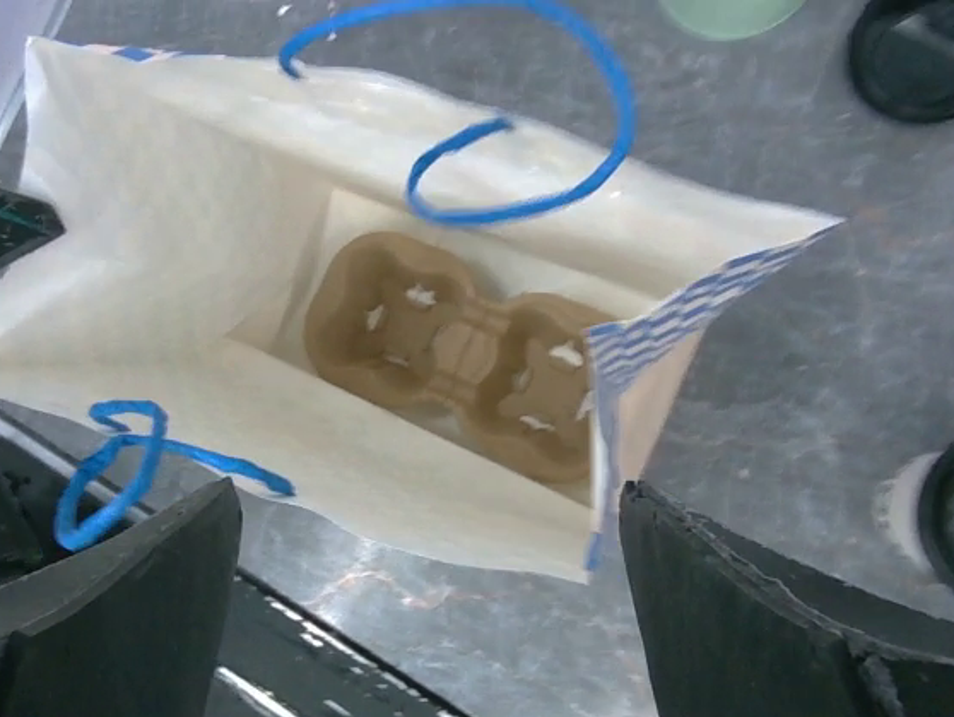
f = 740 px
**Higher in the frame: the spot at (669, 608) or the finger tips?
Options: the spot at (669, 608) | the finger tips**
the finger tips

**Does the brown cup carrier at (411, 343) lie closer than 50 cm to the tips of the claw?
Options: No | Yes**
Yes

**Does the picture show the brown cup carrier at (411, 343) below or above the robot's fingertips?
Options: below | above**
above

